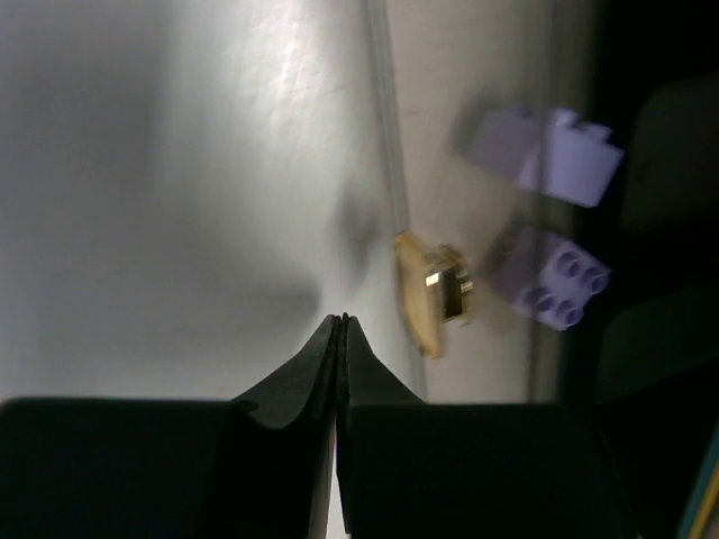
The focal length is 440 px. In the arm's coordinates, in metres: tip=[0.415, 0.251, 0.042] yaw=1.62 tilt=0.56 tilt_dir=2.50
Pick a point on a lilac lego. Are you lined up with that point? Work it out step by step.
Lilac lego: pixel (553, 297)
Spot straight below the gripper: (319, 291)
Offset right in the picture ~ 0.079 m
Offset up in the picture ~ 0.001 m
Picture right, in the arm's axes = (cos(yaw), sin(yaw)) = (cos(1.62), sin(1.62)) = (-0.049, 0.999)
Picture up, in the arm's axes = (-sin(yaw), cos(yaw)) = (-0.999, -0.049)
Move = offset right * picture right + offset up * picture up = 0.079 * (-0.049, 0.999) + 0.001 * (-0.999, -0.049) = (-0.005, 0.079) m
New position = tip + move = (0.415, 0.251) + (-0.005, 0.079) = (0.410, 0.330) m
Length of the move = sqrt((-0.005)**2 + 0.079**2) = 0.079 m
Lined up (within 0.02 m)? 0.079 >= 0.02, so no
